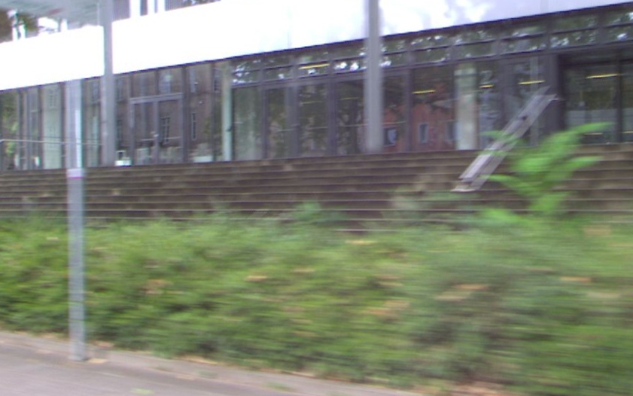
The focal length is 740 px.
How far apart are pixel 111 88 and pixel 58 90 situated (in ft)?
33.3

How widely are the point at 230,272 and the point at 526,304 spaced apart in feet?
10.2

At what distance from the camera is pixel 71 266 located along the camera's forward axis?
7.51 metres

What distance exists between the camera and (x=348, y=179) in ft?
47.1

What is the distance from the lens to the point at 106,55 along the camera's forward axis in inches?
792

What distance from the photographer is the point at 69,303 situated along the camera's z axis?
275 inches

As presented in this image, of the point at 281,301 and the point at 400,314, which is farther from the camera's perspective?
the point at 281,301

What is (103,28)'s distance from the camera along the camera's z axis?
6560 millimetres

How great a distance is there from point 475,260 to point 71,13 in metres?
3.87

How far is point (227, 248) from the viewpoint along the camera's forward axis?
24.8 feet

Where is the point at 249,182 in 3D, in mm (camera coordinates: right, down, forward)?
(-1404, -315, 15863)

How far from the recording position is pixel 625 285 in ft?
13.8

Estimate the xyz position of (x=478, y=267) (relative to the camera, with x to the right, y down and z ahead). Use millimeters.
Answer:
(1101, 452, 4939)

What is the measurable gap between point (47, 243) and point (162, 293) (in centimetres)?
222

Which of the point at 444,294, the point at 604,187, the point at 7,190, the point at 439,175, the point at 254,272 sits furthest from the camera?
the point at 7,190

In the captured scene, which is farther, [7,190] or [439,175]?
[7,190]

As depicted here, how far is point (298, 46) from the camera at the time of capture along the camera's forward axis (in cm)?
2132

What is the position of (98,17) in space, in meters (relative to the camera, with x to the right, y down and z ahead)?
(-1.87, -1.50, 6.53)

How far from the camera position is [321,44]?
20.9 m

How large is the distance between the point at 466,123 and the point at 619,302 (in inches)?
615

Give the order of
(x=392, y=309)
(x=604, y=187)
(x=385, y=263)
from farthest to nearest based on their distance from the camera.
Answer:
(x=604, y=187) > (x=385, y=263) > (x=392, y=309)

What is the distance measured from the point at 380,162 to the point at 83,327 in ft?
29.8

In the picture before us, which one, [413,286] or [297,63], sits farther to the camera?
[297,63]
